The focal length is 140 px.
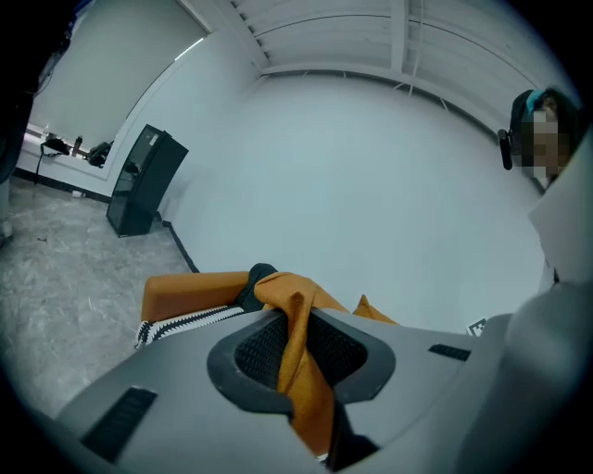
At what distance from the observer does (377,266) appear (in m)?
0.74

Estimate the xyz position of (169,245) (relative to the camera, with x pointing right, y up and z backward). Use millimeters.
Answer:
(-1509, -81, -1308)

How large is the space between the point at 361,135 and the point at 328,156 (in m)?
0.33

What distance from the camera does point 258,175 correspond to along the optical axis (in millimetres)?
1127

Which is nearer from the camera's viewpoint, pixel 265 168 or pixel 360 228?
pixel 360 228

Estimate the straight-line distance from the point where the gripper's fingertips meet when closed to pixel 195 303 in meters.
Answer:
0.67

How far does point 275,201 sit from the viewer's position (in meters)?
1.03

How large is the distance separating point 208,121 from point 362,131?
1942mm

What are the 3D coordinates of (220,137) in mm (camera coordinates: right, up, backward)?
(-998, 1329, -1460)

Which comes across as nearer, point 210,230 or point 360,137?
point 360,137

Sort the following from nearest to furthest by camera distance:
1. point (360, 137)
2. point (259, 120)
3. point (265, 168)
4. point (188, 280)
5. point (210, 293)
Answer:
point (188, 280) → point (210, 293) → point (360, 137) → point (265, 168) → point (259, 120)

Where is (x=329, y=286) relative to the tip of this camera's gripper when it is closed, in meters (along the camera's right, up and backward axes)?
(0.186, -0.237, -0.706)

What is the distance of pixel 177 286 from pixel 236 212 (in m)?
0.82

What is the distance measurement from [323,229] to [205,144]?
2.03 m

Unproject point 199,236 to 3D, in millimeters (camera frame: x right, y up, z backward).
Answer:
(-1008, 24, -1276)

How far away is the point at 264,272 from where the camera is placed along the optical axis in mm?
884

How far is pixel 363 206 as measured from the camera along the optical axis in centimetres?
81.6

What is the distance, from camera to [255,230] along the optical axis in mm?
1046

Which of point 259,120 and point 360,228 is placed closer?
point 360,228

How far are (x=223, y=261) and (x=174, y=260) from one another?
0.69 meters

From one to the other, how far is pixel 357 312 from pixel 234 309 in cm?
67.9

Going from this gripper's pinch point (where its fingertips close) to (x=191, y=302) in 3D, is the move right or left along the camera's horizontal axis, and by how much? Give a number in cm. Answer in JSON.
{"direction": "left", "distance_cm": 47.6}

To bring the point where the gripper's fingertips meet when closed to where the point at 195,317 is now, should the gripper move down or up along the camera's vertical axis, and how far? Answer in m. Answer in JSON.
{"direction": "down", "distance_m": 0.309}

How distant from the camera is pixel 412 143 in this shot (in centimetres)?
73.8

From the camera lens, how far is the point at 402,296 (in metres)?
0.67

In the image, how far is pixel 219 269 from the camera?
112.0 cm

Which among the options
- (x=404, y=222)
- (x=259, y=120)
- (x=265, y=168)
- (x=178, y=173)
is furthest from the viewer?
(x=178, y=173)
